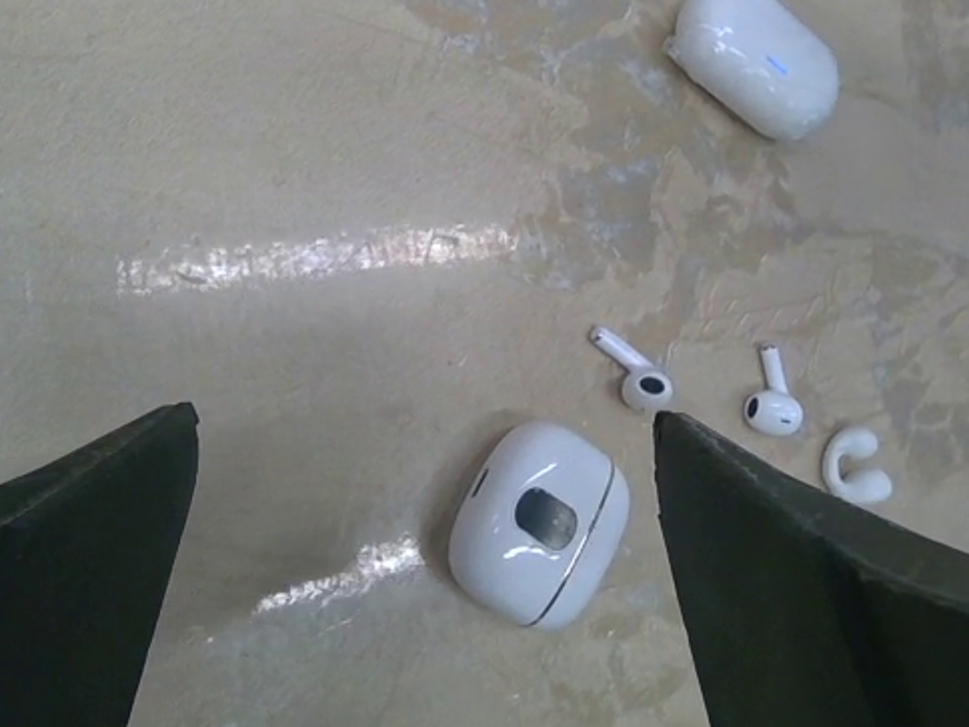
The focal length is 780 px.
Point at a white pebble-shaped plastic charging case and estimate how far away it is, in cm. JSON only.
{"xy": [739, 43], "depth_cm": 25.8}
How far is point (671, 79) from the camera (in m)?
0.274
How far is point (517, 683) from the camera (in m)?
0.224
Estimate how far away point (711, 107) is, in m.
0.279
